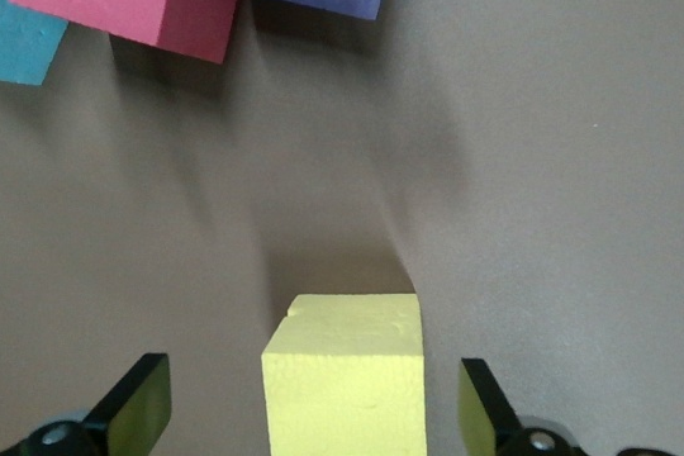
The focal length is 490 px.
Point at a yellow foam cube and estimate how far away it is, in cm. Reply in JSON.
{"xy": [343, 357], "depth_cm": 17.1}
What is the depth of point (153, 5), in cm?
16.7
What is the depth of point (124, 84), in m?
0.235
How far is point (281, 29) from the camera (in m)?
0.221
